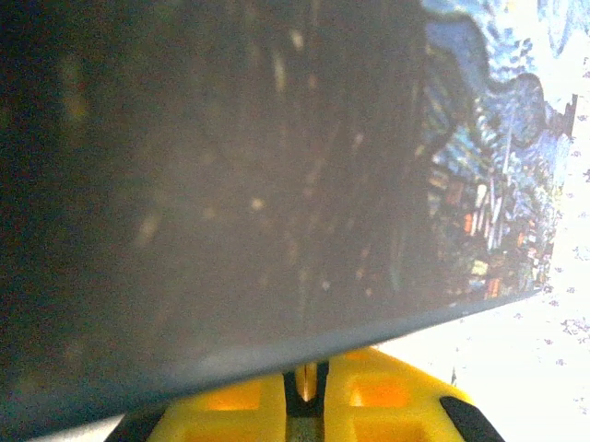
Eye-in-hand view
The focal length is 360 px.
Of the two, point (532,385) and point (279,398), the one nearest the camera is point (279,398).
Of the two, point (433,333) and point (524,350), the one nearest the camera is point (433,333).
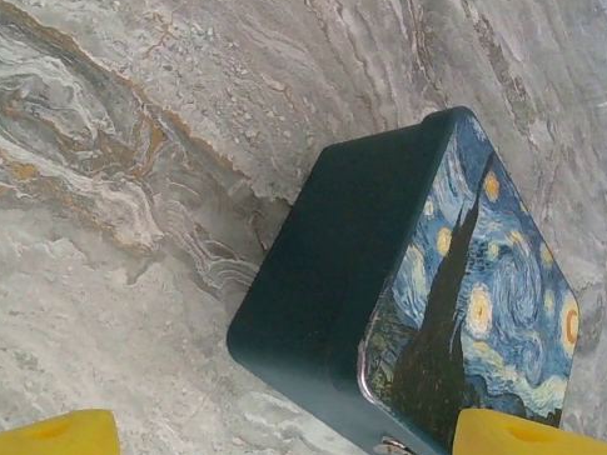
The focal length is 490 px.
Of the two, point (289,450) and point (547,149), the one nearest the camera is point (289,450).
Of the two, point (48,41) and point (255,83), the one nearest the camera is point (48,41).
